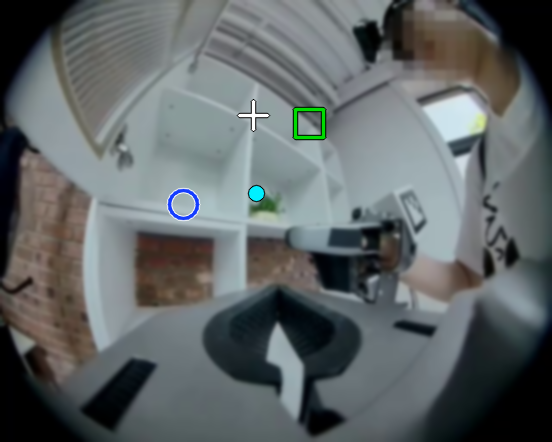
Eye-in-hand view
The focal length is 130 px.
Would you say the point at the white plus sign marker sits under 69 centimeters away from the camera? Yep.
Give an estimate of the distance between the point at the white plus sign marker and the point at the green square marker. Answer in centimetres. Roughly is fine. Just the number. 46
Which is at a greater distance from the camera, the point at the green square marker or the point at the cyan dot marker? point at the green square marker
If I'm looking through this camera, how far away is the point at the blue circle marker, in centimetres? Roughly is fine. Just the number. 40
